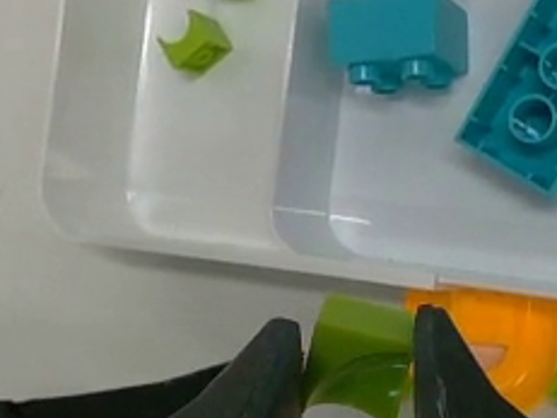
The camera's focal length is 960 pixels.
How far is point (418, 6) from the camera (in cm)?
25.7
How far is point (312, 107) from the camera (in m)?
0.282
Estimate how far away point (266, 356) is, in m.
0.123
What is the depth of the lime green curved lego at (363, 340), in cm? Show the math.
Real size ≈ 1.7 cm
Edge pixels: (350, 408), (371, 303)
Size in pixels = √((371 - 350)² + (408 - 303)²) = 107 px
Depth = focal length × real size / size in pixels = 960 × 1.7 / 107 = 15.3 cm
